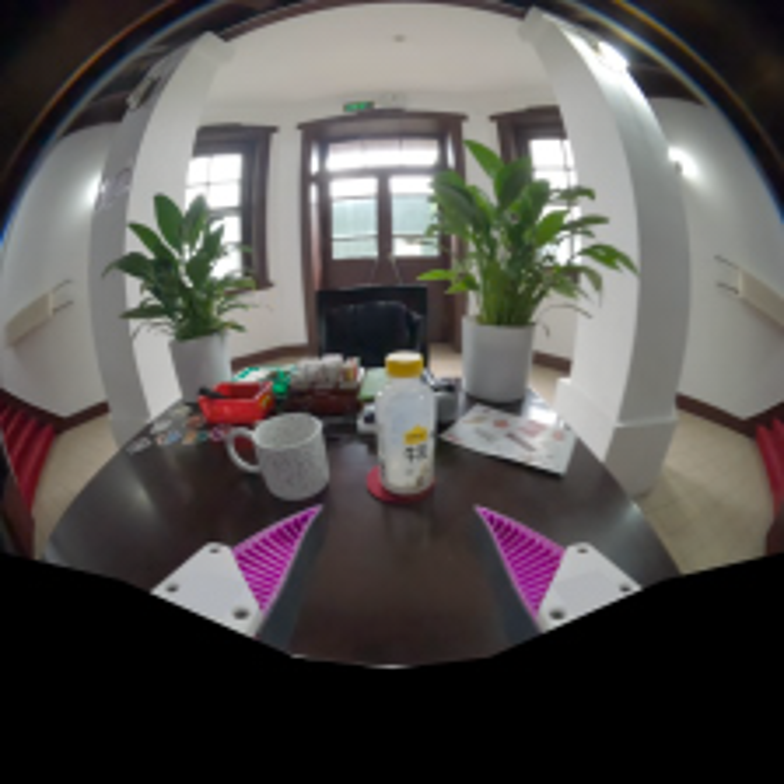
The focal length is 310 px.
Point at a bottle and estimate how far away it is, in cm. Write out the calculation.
Position in the image: (407, 404)
Endpoints: (379, 425), (435, 425)
Apparent span = 435 − 379 = 56 px
Actual span ≈ 6.1 cm
Distance from the camera = focal length × actual span / apparent span = 310 × 6.1 / 56 = 33.8 cm
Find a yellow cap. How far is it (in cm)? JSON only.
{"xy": [400, 362], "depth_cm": 31.0}
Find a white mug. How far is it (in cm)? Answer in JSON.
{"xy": [288, 463], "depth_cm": 33.8}
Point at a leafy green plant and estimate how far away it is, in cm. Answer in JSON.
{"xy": [180, 292], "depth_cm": 51.6}
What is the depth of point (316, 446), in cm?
36.2
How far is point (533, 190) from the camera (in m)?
0.471
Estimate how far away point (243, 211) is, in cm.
279.5
